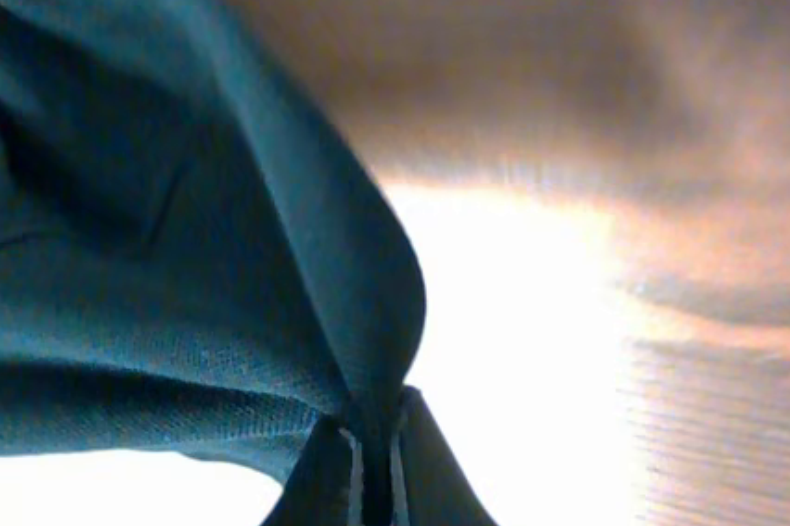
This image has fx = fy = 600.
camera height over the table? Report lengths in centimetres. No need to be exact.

It's 18 centimeters up.

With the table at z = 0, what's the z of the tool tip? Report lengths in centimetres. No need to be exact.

The drop is 10 centimeters.

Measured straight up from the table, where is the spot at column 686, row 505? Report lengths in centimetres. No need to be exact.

It's 0 centimeters up.

